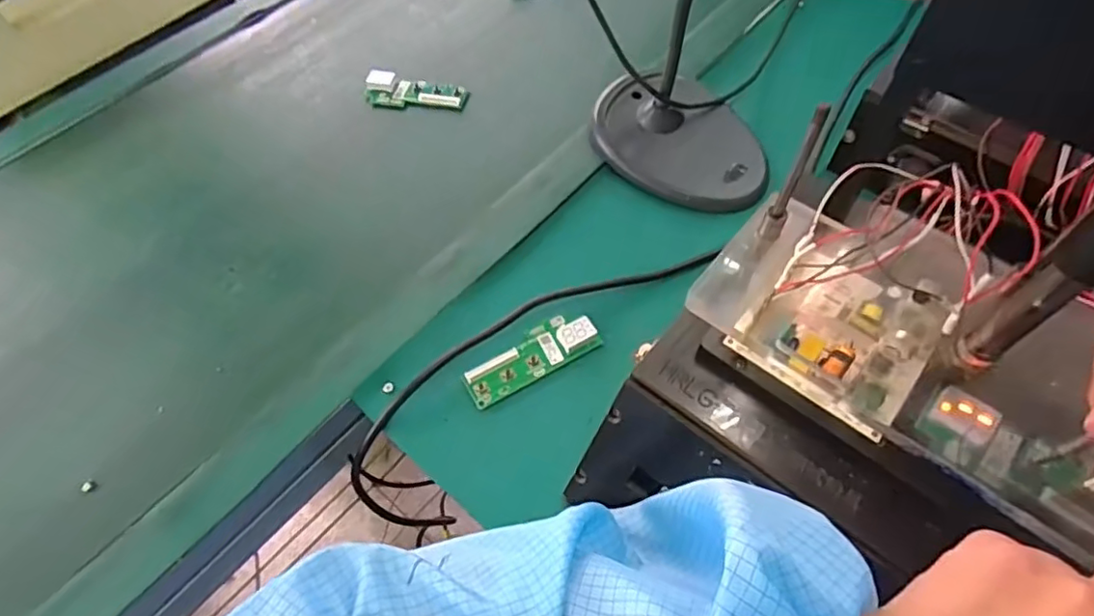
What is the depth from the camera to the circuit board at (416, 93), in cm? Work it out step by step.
Edges: (365, 86), (467, 100)
Physical size across the view ≈ 10.1 cm
Size in the image = √((467 − 365)² + (100 − 86)²) = 103 px
Focal length ≈ 600 px
Depth = focal length × physical size / size in the image = 600 × 10.1 / 103 = 58.8 cm
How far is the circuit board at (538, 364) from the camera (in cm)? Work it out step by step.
Edges: (467, 392), (592, 321)
Physical size across the view ≈ 10.2 cm
Size in the image = √((592 − 467)² + (392 − 321)²) = 144 px
Depth = focal length × physical size / size in the image = 600 × 10.2 / 144 = 42.5 cm
